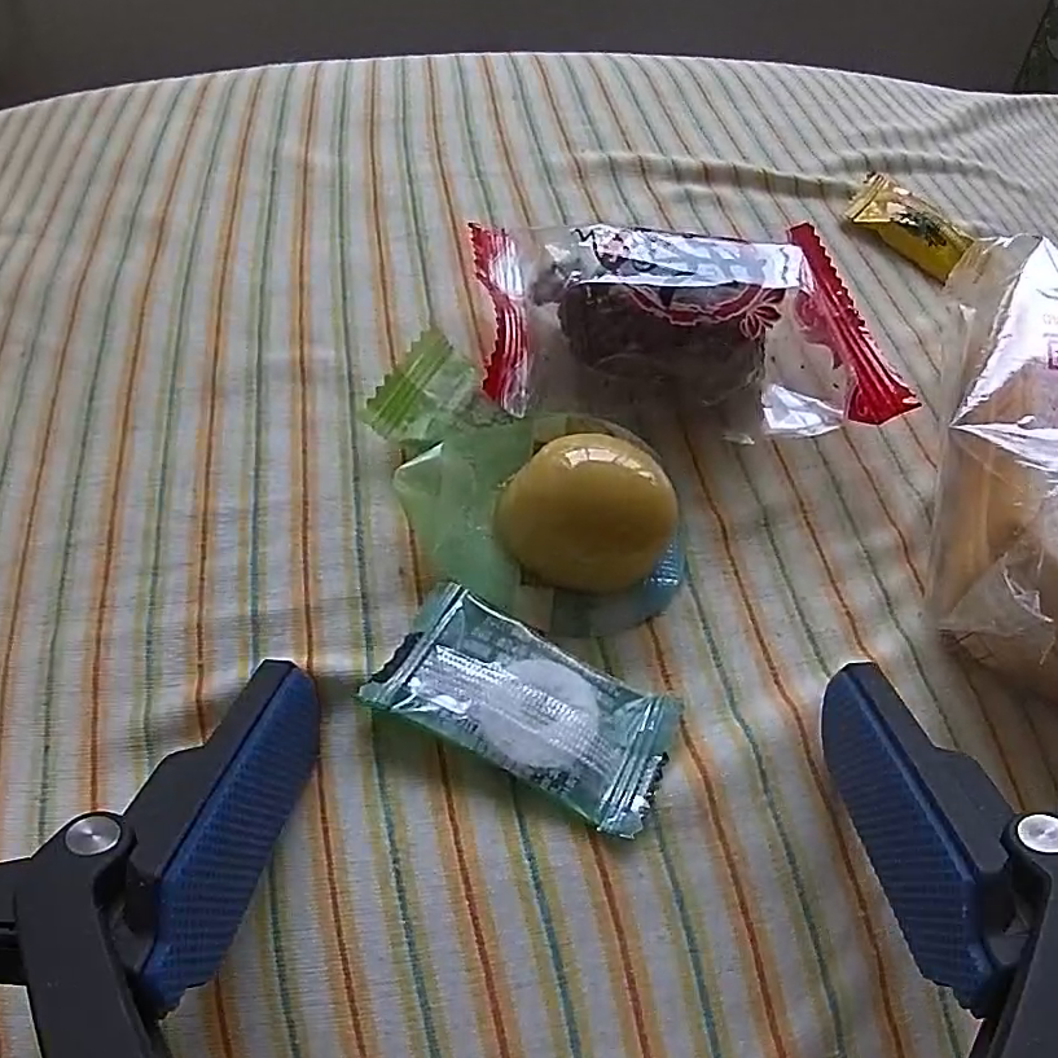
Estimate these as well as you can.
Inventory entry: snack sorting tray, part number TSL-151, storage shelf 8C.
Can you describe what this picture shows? A gripper with two open jaws is positioned over a striped cloth on which several individually wrapped snacks are scattered.
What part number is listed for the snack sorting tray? TSL-151
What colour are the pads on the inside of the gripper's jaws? Dark blue
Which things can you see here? Several wrapped snacks or sweets, a shiny yellowish rounded item, a striped cloth and two gripper jaws.
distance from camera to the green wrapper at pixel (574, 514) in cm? 12.4
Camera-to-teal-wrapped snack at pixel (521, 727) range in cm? 11.2
